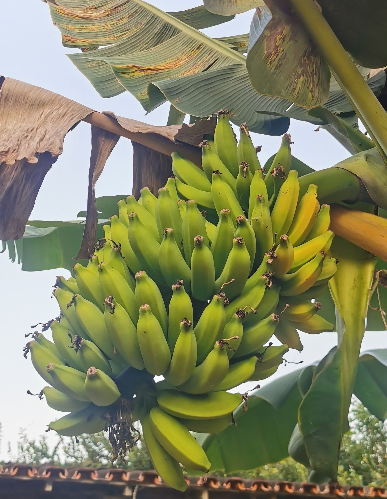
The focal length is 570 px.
- object length the banana bunch: 58.2 centimetres
- estimated 3D distance, the banana bunch at column 189, row 302 to the yellowing banana leaf at column 337, row 363: 36.4 centimetres
- the green banana at column 199, row 404 aperture needed: 3.6 centimetres
- the green banana at column 199, row 404 distance from lens: 88.1 centimetres
